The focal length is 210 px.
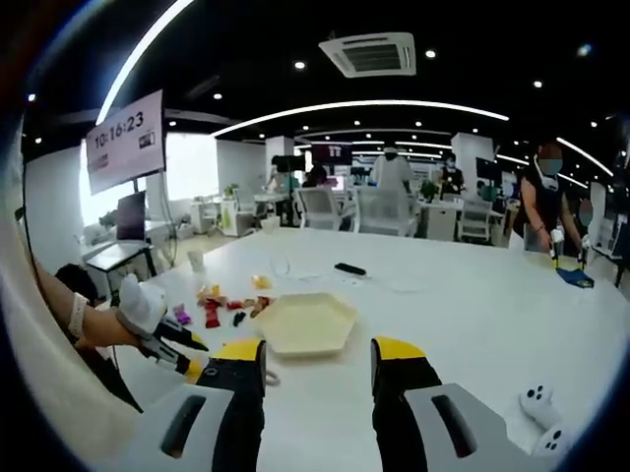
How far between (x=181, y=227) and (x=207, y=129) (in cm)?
283.7

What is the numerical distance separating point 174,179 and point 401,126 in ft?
19.860

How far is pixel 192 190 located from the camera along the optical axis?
4.588 metres

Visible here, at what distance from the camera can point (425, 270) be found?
2.231ft

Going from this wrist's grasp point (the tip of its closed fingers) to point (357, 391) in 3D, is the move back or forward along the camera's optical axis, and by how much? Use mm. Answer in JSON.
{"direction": "forward", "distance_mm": 140}

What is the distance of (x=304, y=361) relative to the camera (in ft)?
1.117

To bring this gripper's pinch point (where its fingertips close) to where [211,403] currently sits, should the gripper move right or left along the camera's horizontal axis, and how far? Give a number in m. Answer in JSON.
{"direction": "left", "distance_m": 0.047}

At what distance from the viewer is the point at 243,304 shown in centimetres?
51.2

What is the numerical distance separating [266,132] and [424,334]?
6.618 metres

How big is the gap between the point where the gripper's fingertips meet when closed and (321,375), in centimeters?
24.9

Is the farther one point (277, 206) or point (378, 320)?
point (277, 206)

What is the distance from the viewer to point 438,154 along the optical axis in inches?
194.95

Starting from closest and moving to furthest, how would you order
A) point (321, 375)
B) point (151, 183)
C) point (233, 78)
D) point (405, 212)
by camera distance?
point (321, 375) → point (405, 212) → point (233, 78) → point (151, 183)

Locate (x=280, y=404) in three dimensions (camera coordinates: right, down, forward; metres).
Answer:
(-0.059, 0.248, 0.246)

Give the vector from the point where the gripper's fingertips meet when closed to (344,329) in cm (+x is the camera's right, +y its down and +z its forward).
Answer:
(4.2, 12.7, 28.4)

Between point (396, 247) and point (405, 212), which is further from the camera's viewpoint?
point (405, 212)

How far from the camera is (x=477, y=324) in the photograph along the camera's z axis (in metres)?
0.369

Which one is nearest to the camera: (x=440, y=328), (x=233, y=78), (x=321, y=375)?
(x=321, y=375)

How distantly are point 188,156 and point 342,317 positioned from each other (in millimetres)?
5717

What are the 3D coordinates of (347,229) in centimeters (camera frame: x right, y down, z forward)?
(34.5, -16.7, 244.5)

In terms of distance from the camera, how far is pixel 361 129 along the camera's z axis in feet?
16.591

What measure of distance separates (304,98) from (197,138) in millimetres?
3097

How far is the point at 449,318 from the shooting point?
1.363ft

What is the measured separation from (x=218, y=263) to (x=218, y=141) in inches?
225.80

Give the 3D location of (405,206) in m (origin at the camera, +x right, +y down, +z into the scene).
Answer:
(0.754, -0.322, 1.694)

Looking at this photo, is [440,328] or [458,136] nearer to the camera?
[440,328]

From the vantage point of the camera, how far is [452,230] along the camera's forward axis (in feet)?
8.014
